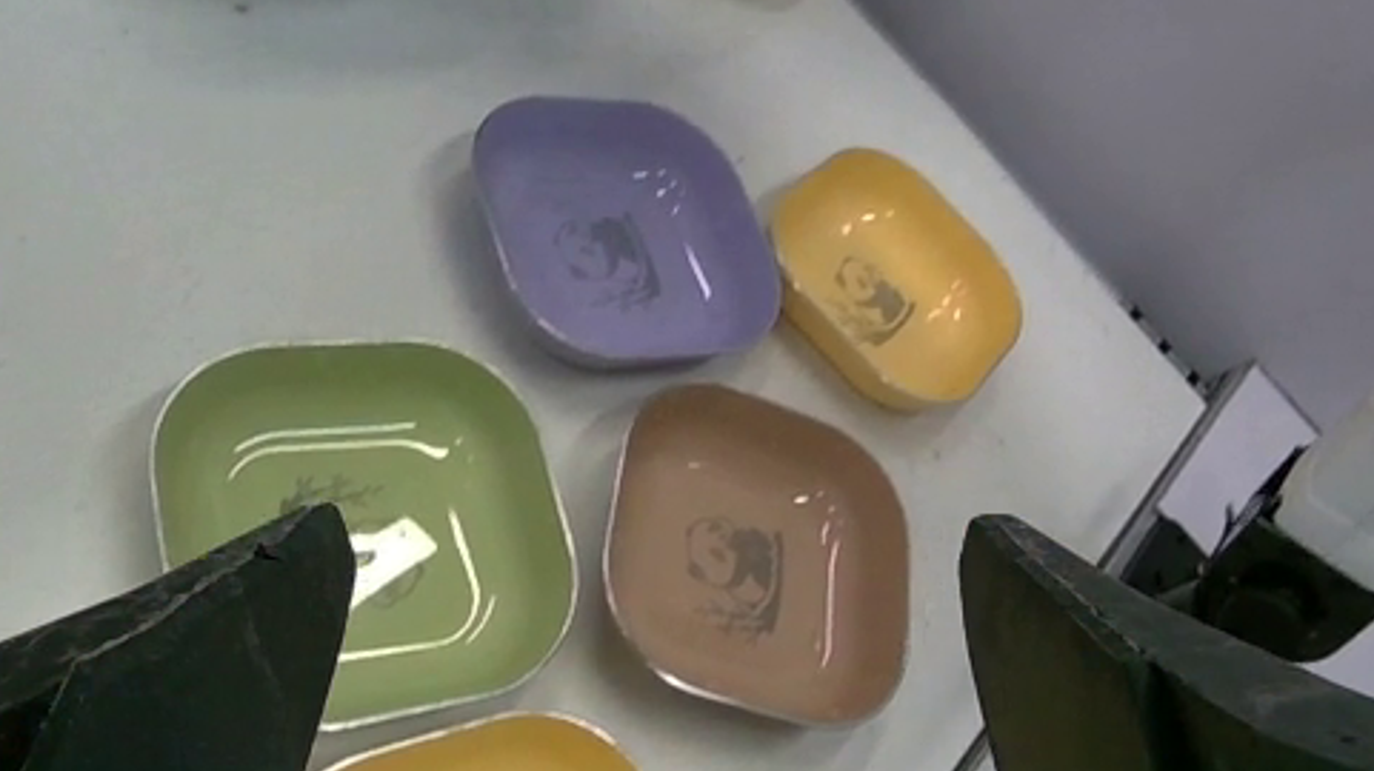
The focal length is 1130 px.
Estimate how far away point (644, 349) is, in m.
0.503
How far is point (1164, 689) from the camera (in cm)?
8.6
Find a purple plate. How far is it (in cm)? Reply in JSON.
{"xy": [638, 258], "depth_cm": 55.9}
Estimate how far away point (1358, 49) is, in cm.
64.3
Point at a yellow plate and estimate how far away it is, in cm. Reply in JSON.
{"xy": [904, 298], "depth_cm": 64.0}
